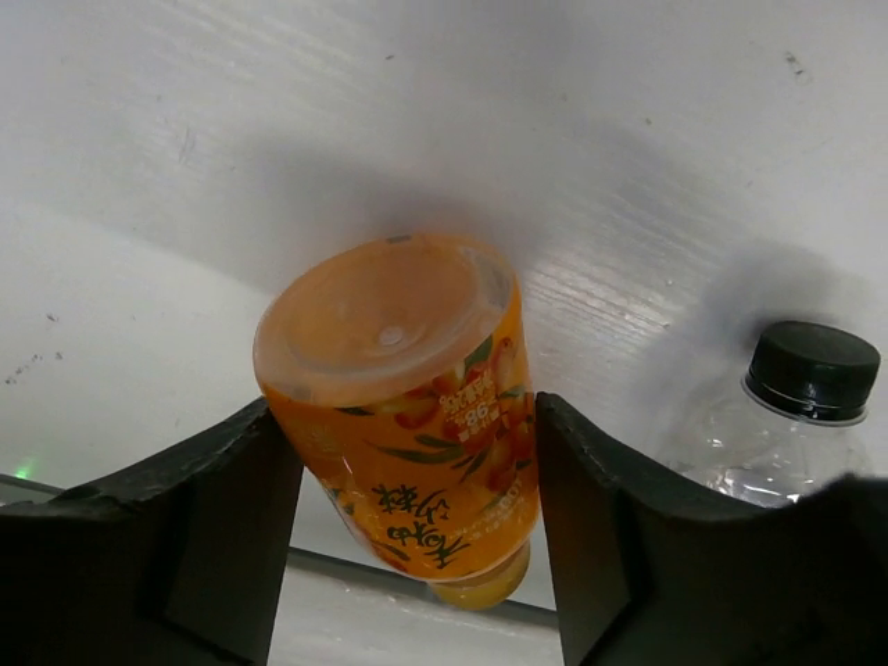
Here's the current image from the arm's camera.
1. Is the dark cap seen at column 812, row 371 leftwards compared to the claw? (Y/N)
N
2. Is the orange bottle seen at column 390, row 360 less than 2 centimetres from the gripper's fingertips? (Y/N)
N
